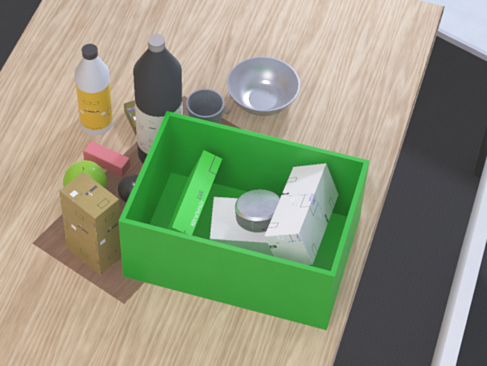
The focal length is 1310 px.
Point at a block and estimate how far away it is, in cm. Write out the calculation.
Location: (106, 158)
Opposite edges: (84, 148), (128, 168)
Apparent size = sqrt((128 - 84)^2 + (168 - 148)^2) = 48 px
Actual size ≈ 9.3 cm
Depth = focal length * actual size / apparent size = 1310 * 9.3 / 48 = 253.8 cm
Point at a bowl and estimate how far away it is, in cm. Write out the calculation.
Location: (263, 85)
Opposite edges: (227, 86), (299, 86)
Apparent size = 299 - 227 = 72 px
Actual size ≈ 14.4 cm
Depth = focal length * actual size / apparent size = 1310 * 14.4 / 72 = 262.0 cm
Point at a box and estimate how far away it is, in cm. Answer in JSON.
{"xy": [91, 223], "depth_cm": 225.7}
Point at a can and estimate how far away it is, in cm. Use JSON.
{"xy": [256, 210], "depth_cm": 231.4}
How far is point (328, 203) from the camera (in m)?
2.345
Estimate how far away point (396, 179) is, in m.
3.616
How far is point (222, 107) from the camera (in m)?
2.497
